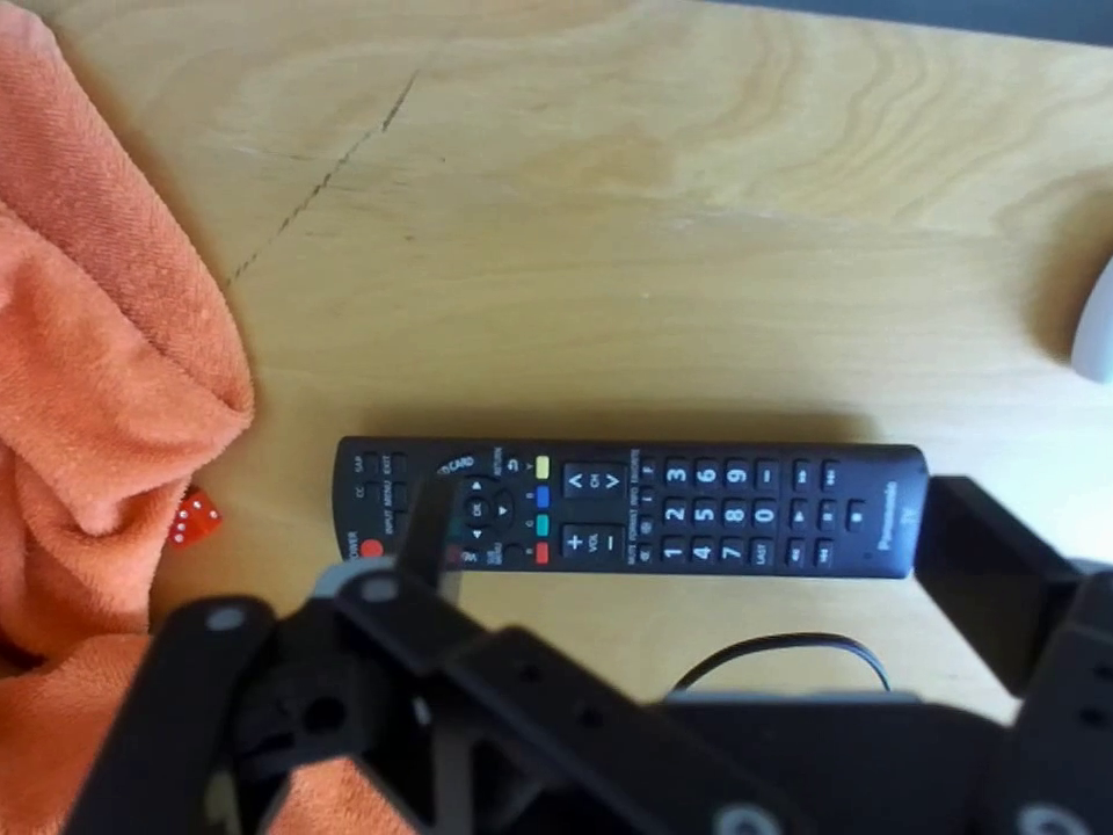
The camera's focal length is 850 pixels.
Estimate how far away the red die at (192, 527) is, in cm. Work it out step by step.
Actual span ≈ 2.2 cm
Edge pixels: (183, 547), (208, 496)
Span in the image = √((208 − 183)² + (547 − 496)²) = 57 px
Depth = focal length × actual span / span in the image = 850 × 2.2 / 57 = 32.8 cm
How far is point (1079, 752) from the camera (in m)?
0.08
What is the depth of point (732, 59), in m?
0.29
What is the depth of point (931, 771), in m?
0.09
